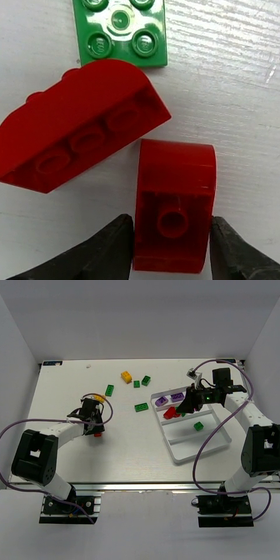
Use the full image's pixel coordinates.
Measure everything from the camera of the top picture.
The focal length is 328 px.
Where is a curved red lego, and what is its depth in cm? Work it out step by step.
Pixel: (76, 138)
Edges: (47, 90), (93, 166)
Size in the image = sqrt((93 - 47)^2 + (166 - 90)^2) = 89 px
True size ≈ 3.4 cm
Distance = focal length * true size / size in the image = 328 * 3.4 / 89 = 12.5 cm
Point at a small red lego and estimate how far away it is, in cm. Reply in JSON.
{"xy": [173, 207], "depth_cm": 13.0}
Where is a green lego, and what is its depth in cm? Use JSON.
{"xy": [120, 21], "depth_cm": 11.4}
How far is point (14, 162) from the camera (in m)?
0.11
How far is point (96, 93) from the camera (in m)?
0.11
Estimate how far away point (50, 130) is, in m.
0.11
